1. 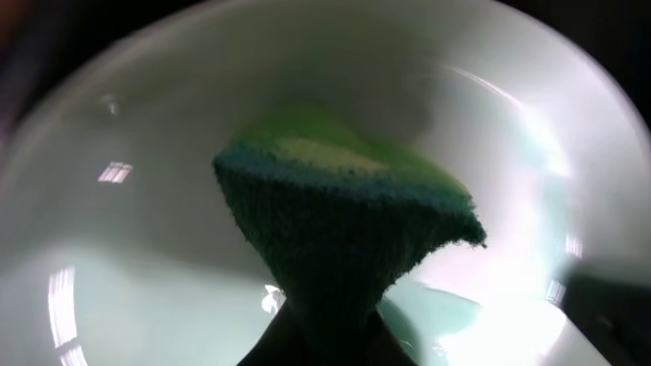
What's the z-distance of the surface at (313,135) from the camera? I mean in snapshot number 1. 8.3 centimeters.
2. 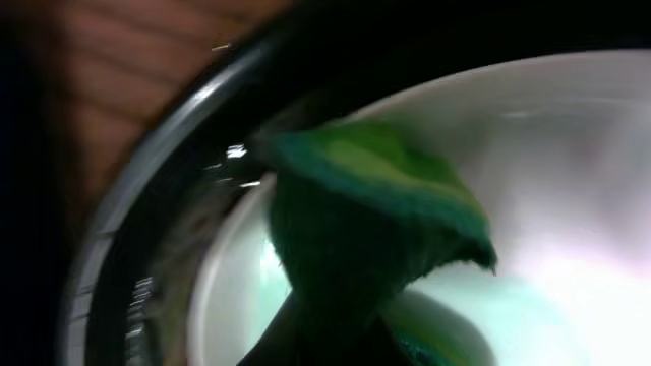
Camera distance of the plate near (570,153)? 9.3 centimeters.
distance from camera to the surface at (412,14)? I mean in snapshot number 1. 8.1 centimeters.
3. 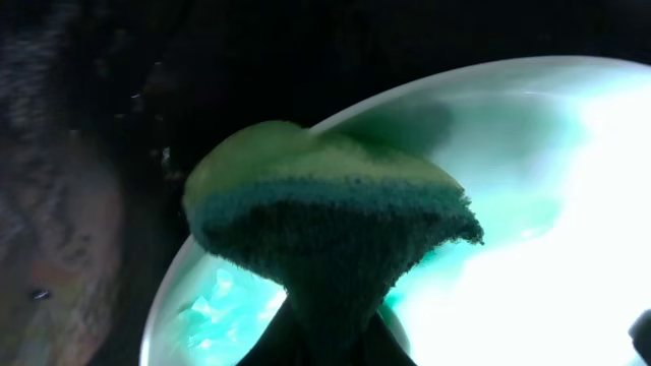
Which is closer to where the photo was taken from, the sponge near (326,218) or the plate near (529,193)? The sponge.
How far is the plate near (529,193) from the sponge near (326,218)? 6.6 centimeters.
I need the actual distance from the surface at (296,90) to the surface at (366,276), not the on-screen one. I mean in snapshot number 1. 5.0 centimeters.
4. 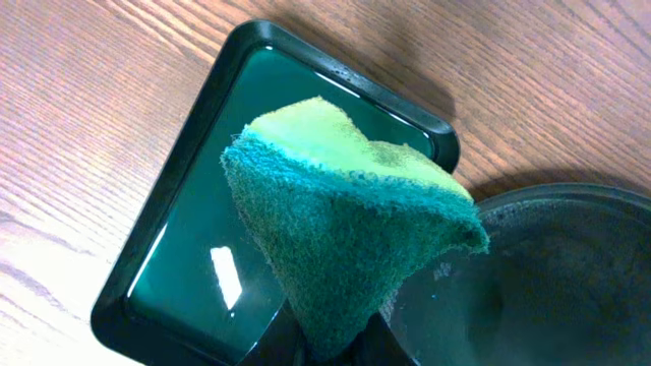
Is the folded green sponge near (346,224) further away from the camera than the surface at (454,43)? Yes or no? No.
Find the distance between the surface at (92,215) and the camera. 27.8 centimeters.
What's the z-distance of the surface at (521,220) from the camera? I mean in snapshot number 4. 28.4 centimeters.
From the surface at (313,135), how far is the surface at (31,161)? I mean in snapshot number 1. 7.2 centimeters.
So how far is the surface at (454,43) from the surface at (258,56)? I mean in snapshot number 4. 16.1 centimeters.
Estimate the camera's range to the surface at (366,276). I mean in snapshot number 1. 7.3 centimeters.
